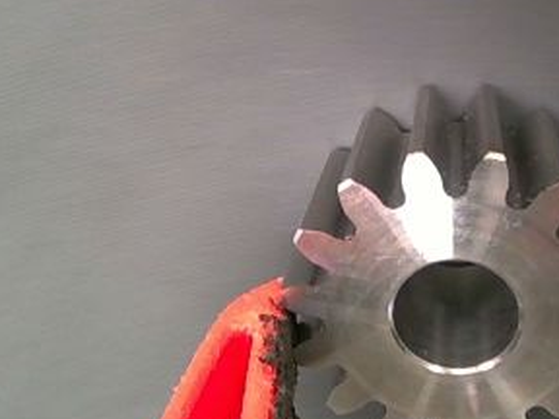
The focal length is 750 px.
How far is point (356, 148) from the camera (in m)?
0.091
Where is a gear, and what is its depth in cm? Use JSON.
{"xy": [453, 301], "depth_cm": 9.4}
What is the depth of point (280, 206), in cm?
11.6
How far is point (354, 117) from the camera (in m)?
0.110
